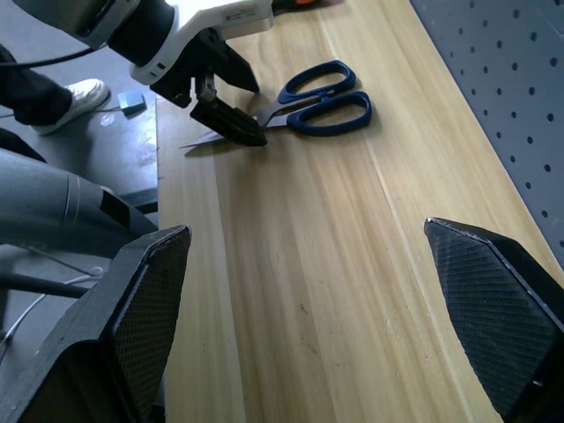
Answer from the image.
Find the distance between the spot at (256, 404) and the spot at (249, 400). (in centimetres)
In the real scene, the spot at (256, 404) and the spot at (249, 400) are separated by 0.5 cm, point to point.
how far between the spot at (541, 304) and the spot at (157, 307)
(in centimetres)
The segment joining the spot at (541, 304) and the spot at (157, 307) has a length of 7.5 cm.
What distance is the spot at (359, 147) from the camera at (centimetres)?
The depth of the spot at (359, 147) is 30.6 cm.
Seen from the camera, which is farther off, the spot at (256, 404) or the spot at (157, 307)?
Looking at the spot at (256, 404) and the spot at (157, 307), the one further back is the spot at (256, 404).
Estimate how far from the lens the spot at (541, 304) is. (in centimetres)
The estimated depth of the spot at (541, 304) from the camera is 6.1 cm.
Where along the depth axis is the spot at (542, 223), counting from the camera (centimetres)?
The spot at (542, 223) lies at roughly 25.1 cm from the camera.
